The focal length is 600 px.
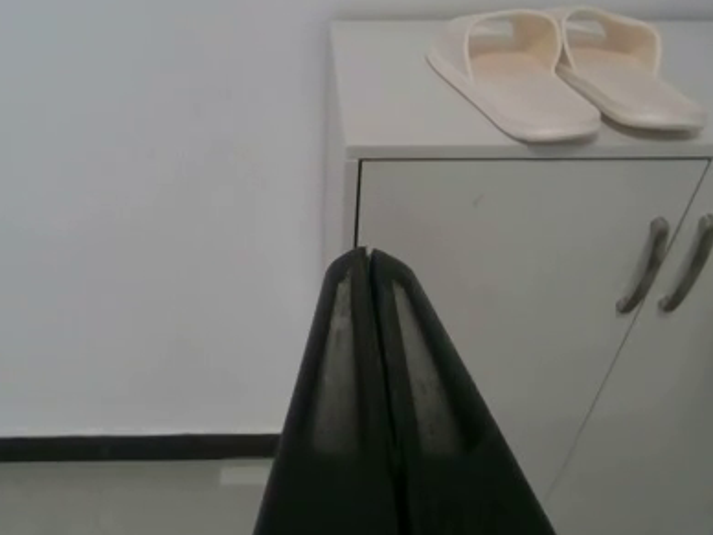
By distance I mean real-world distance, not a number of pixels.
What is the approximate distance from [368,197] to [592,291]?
19.4cm

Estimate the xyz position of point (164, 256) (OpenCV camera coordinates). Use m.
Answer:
(-0.230, -0.013, 0.703)

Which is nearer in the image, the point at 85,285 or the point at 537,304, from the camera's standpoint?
the point at 537,304

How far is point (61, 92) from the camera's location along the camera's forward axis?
1.911 feet

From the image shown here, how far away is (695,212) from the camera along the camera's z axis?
426 millimetres

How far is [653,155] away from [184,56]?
41.6 cm

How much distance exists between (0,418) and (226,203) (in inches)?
20.14

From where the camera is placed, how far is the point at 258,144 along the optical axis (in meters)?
0.633

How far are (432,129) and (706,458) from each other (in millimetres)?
477

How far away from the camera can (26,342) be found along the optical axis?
2.507 feet

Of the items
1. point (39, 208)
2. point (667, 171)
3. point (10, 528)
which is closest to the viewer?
point (667, 171)

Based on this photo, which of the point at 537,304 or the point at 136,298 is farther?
the point at 136,298

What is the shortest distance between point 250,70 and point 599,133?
341 mm

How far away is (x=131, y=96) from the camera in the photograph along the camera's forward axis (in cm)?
59.1

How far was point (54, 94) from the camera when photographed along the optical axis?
583 mm

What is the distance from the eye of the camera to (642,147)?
39.1 cm

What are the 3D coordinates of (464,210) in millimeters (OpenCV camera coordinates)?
(68, -37, 399)

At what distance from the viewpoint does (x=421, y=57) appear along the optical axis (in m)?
0.493

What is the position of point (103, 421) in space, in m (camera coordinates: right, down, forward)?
(-0.381, 0.231, 0.872)

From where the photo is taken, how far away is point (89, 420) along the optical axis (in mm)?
866

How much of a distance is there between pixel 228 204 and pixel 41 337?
326mm

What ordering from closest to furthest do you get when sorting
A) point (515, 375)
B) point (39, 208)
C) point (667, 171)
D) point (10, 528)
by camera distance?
point (667, 171) → point (515, 375) → point (39, 208) → point (10, 528)

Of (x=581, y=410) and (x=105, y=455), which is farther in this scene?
(x=105, y=455)
